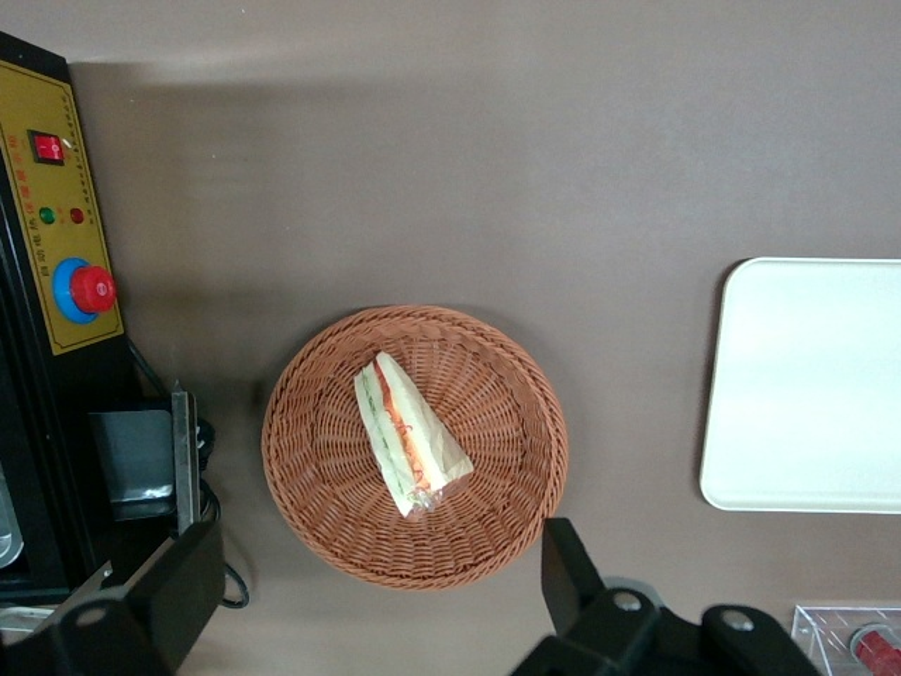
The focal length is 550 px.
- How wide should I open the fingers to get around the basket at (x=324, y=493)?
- 293mm
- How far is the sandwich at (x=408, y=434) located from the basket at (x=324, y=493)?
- 161mm
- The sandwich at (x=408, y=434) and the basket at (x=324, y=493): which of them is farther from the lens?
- The basket
